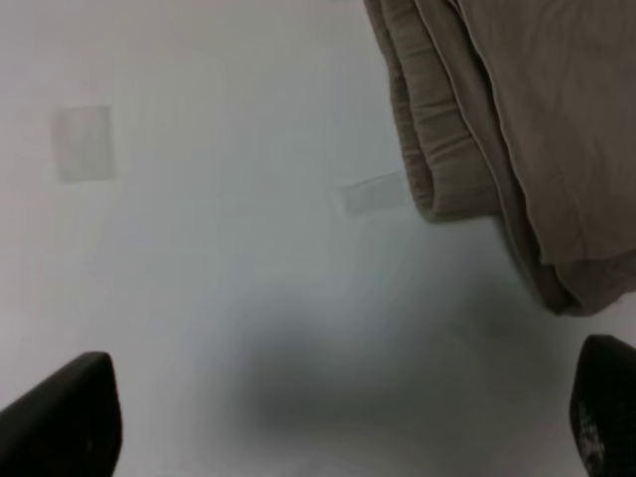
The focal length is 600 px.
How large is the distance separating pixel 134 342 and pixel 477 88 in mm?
172

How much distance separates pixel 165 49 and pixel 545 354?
224mm

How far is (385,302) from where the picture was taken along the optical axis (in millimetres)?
272

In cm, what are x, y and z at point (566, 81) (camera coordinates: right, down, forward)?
(10.8, -6.6, 26.4)

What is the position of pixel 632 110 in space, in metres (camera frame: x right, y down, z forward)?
(0.141, -0.056, 0.273)

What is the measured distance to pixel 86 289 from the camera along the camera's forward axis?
0.774 ft

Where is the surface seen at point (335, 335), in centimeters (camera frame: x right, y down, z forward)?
(0.8, 4.3, 26.4)

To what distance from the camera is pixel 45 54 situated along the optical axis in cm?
24.0

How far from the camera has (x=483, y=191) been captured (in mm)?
259

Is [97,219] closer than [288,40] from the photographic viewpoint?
Yes

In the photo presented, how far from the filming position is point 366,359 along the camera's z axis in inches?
10.52

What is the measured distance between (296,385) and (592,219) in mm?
148

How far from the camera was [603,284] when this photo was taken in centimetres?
28.5

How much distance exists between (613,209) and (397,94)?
107mm

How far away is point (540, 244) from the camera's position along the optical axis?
0.877 ft

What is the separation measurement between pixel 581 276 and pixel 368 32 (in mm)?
149

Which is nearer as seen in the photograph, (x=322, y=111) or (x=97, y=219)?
(x=97, y=219)

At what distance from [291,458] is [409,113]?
15.6 centimetres

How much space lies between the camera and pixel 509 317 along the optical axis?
0.291 meters

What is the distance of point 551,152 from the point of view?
258mm

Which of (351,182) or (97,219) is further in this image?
(351,182)
